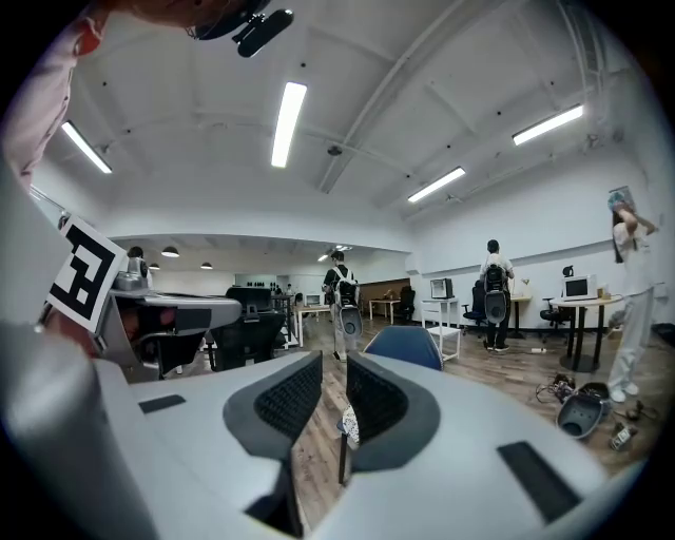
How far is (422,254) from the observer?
12.921ft

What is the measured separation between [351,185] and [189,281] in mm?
5746

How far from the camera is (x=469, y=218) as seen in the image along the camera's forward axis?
2755 mm

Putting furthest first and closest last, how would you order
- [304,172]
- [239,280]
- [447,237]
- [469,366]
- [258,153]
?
[239,280], [447,237], [304,172], [258,153], [469,366]

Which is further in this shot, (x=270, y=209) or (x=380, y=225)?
(x=380, y=225)

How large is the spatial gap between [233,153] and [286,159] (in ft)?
4.33

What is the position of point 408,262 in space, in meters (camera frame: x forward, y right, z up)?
(4.207, 1.987, 0.234)

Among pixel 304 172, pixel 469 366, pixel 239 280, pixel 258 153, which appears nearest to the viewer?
pixel 469 366

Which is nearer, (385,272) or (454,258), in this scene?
(454,258)

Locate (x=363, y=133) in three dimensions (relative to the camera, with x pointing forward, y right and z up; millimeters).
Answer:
(1877, 376, 2002)

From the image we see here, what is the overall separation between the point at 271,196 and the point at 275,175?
49.4 cm

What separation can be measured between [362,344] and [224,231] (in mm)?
3165

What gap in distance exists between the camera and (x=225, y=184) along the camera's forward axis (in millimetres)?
2373

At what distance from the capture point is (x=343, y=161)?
244.5 centimetres

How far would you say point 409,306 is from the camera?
4030 millimetres

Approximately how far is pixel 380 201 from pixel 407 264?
1849mm

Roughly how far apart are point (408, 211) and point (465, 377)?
12.688ft

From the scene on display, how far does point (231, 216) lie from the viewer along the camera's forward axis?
2402 mm

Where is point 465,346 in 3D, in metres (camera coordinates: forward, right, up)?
(1.995, 2.055, -1.222)

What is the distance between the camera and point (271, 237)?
2.68 m

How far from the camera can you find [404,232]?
408.8 cm

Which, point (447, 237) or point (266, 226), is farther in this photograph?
point (447, 237)

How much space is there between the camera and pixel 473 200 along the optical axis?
103.63 inches
